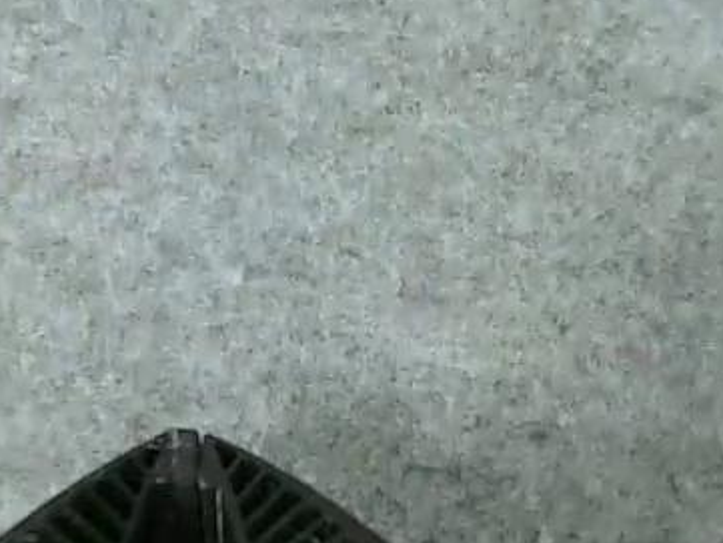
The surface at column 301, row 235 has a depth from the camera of 0.170m.
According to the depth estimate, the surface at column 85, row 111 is 0.175m from the camera.
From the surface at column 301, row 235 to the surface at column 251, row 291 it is 0.015m.
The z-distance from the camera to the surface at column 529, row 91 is 0.187m.
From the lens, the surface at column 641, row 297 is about 0.174m away.
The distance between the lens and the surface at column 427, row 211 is 0.175m.
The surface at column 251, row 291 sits 0.165m from the camera.
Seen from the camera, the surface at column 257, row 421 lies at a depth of 0.157m.
